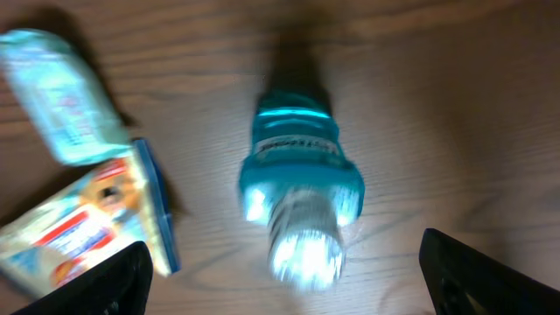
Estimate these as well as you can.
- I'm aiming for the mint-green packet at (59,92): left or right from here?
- left
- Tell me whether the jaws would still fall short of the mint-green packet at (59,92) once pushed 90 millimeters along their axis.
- yes
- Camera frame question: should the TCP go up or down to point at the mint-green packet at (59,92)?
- up
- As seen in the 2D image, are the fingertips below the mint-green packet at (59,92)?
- yes
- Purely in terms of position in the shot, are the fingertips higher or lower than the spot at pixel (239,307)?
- higher
